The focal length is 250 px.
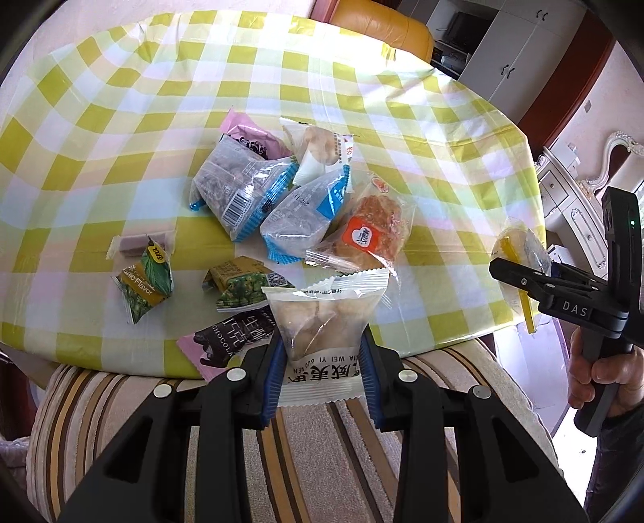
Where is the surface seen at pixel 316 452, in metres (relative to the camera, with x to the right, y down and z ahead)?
(-0.003, 0.099, 0.106)

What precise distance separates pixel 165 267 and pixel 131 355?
72mm

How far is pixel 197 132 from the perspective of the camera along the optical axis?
10.43 inches

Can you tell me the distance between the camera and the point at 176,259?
178mm

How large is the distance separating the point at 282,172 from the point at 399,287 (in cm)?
14.8

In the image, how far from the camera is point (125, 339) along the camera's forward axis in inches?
5.30

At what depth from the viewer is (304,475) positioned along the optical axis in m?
0.094

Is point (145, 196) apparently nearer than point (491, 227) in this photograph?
Yes

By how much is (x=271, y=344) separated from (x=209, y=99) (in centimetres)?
41.6

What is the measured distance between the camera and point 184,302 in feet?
0.540

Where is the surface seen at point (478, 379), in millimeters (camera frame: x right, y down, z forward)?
(133, 95, 166)

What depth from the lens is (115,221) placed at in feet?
0.568

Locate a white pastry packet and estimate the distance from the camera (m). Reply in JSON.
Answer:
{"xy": [322, 322], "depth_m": 0.109}

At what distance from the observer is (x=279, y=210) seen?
0.575ft

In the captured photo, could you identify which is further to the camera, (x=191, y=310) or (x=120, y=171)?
(x=120, y=171)

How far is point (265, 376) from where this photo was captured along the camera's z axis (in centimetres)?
7.7

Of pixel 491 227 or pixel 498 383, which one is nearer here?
pixel 498 383

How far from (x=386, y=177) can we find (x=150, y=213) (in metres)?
0.292
